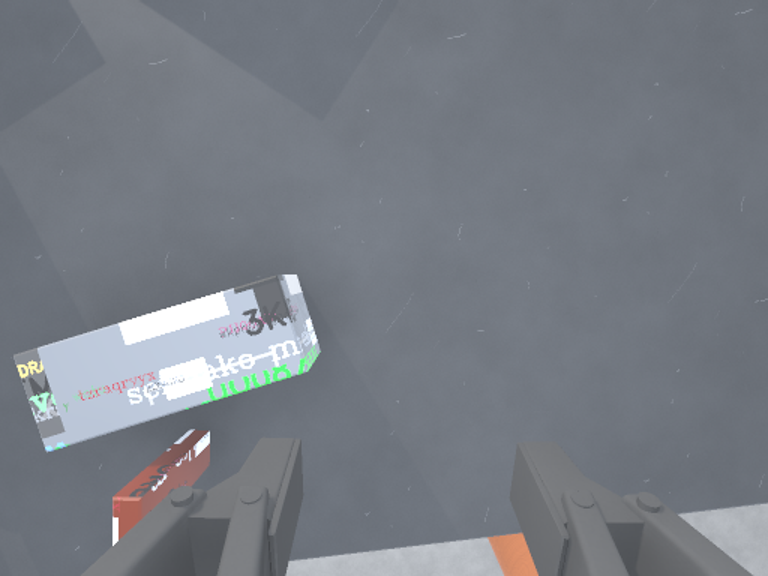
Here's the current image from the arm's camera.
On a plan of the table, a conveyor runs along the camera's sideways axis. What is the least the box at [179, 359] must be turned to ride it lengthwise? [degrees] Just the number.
17
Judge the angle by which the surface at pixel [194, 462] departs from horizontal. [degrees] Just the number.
90
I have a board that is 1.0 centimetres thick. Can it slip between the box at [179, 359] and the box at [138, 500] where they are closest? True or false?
true
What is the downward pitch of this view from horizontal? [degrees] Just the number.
87
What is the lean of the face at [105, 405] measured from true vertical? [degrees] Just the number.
90
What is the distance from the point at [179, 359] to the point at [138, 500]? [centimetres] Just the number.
5.1
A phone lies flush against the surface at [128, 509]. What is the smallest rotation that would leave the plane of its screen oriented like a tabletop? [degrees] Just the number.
0
